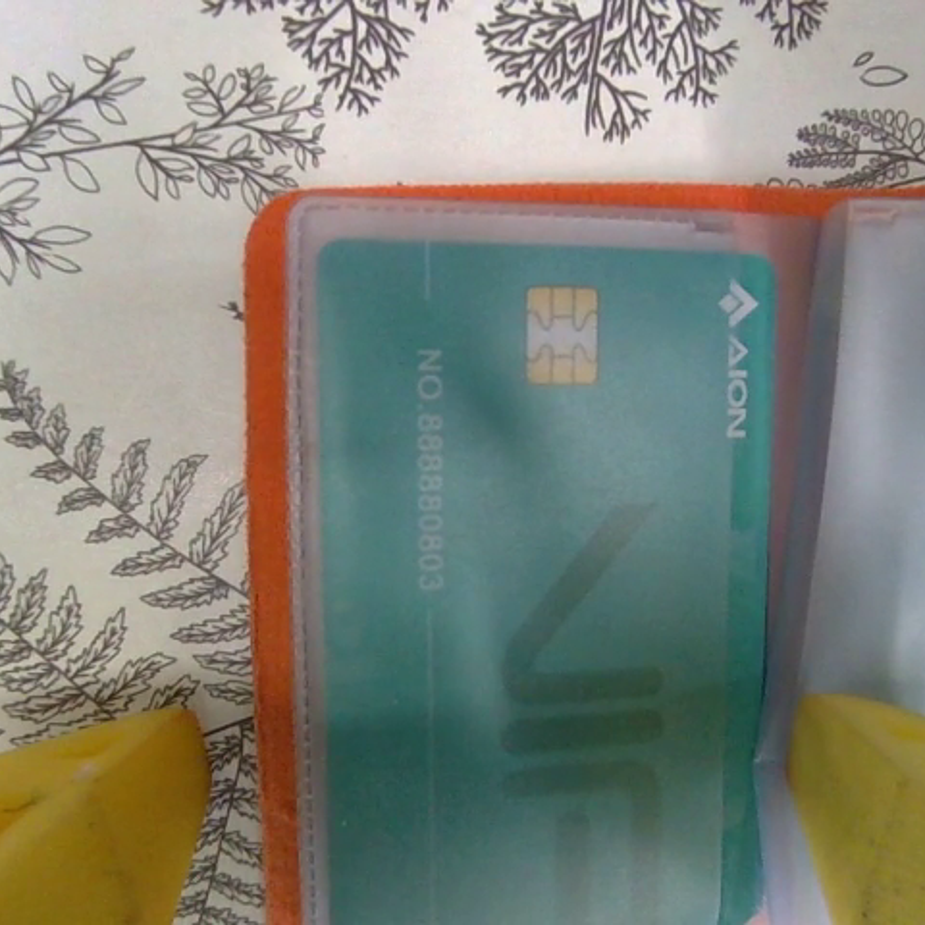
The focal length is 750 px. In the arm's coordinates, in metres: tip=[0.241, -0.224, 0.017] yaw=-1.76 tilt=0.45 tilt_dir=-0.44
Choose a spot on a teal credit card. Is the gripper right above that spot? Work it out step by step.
Teal credit card: pixel (532, 579)
Spot straight below the gripper: (495, 738)
Error right in the image ≈ 0.003 m
Error up in the image ≈ 0.021 m
Image right, in the arm's axes = (cos(yaw), sin(yaw)) = (cos(-1.76), sin(-1.76)) = (-0.188, -0.982)
Image up, in the arm's axes = (-sin(yaw), cos(yaw)) = (0.982, -0.188)
Move = error right × image right + error up × image up = 0.003 × (-0.188, -0.982) + 0.021 × (0.982, -0.188) = (0.020, -0.007) m
Goal = tip + move = (0.241, -0.224) + (0.020, -0.007) = (0.261, -0.231) m
Length of the move = √(0.020² + (-0.007)²) = 0.021 m
Lined up (within 0.02 m)? 0.021 ≥ 0.02, so no
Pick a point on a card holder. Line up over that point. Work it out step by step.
Card holder: pixel (261, 579)
Spot straight below the gripper: (495, 738)
Error right in the image ≈ -0.028 m
Error up in the image ≈ 0.021 m
Image right, in the arm's axes = (cos(yaw), sin(yaw)) = (cos(-1.76), sin(-1.76)) = (-0.188, -0.982)
Image up, in the arm's axes = (-sin(yaw), cos(yaw)) = (0.982, -0.188)
Move = error right × image right + error up × image up = -0.028 × (-0.188, -0.982) + 0.021 × (0.982, -0.188) = (0.026, 0.024) m
Goal = tip + move = (0.241, -0.224) + (0.026, 0.024) = (0.267, -0.200) m
Length of the move = √(0.026² + 0.024²) = 0.035 m
Lined up already (within 0.02 m)? 0.035 ≥ 0.02, so no
